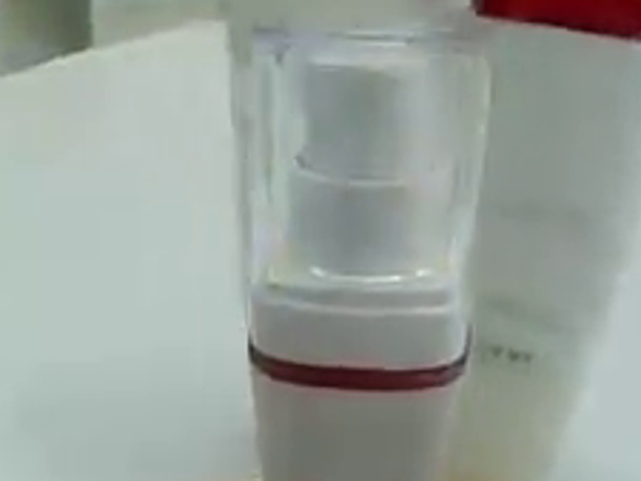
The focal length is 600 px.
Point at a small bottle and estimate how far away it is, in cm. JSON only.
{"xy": [368, 123], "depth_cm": 6.5}
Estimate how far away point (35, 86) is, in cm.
61.1
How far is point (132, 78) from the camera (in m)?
0.635
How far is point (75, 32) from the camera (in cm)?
331.6
